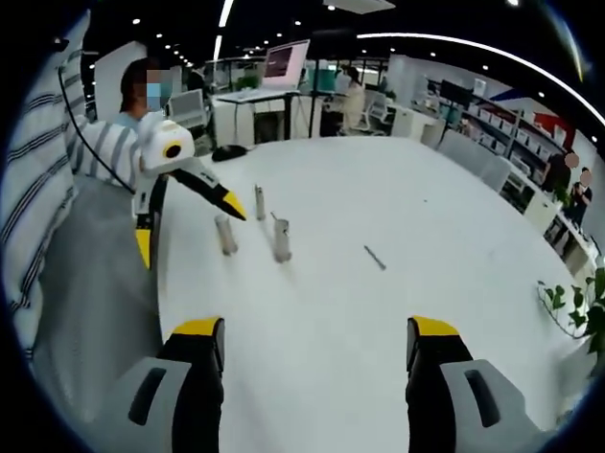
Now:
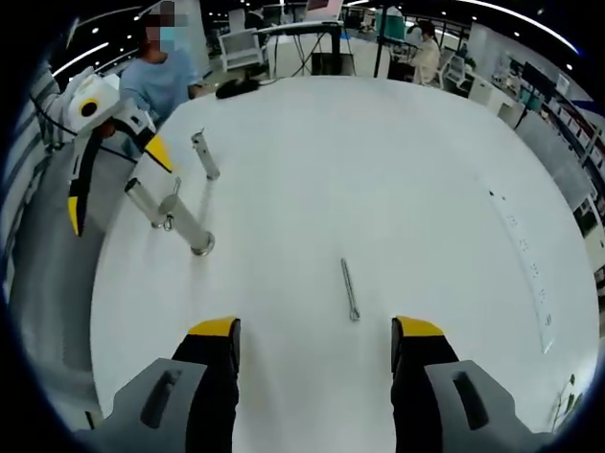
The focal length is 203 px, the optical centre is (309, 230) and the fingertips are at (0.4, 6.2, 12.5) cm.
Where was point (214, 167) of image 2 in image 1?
[263, 210]
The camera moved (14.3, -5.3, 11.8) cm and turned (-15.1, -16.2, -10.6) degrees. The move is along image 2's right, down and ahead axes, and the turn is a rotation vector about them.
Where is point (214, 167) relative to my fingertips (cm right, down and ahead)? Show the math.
Same point in image 1: (263, 210)
Lens distortion: too large to triangulate
Depth by eye ≈ 21.6 cm
Right of the camera ≈ -11.4 cm
Down from the camera ≈ -7.6 cm
Offset = (right, down, depth) - fingertips = (-11.4, -7.6, 21.6) - (0.4, 6.2, 12.5) = (-11.8, -13.8, 9.1) cm
Is that point where the fingertips would close? no
